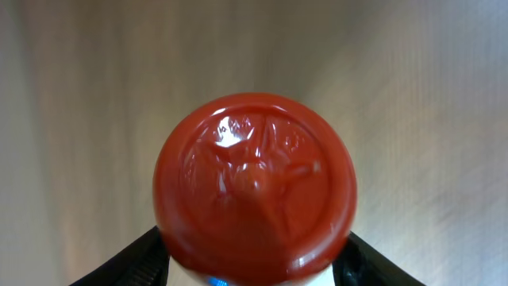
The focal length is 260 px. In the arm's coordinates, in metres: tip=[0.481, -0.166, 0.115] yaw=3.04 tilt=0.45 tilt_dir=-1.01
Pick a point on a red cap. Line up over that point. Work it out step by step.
Red cap: pixel (254, 187)
Where the gripper would land: (250, 236)
Offset right in the picture ≈ 0.007 m
Offset up in the picture ≈ 0.024 m
Picture right, in the arm's axes = (cos(yaw), sin(yaw)) = (cos(3.04), sin(3.04)) = (-0.995, 0.101)
Picture up, in the arm's axes = (-sin(yaw), cos(yaw)) = (-0.101, -0.995)
Move = offset right · picture right + offset up · picture up = 0.007 · (-0.995, 0.101) + 0.024 · (-0.101, -0.995) = (-0.009, -0.023) m
New position = tip + move = (0.481, -0.166) + (-0.009, -0.023) = (0.472, -0.189) m
Distance to move = √((-0.009)² + (-0.023)²) = 0.025 m
Lined up before the move (within 0.02 m)? 0.025 ≥ 0.02, so no
